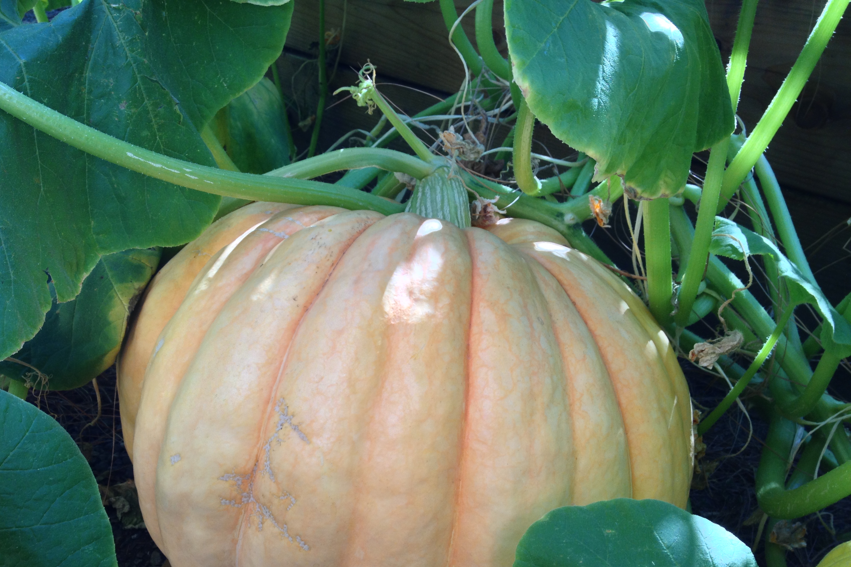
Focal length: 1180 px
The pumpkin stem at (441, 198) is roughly 40 millimetres across.
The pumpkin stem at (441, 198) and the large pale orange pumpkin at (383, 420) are 190 millimetres apart.
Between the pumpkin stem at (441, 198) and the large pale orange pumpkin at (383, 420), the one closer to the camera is the large pale orange pumpkin.
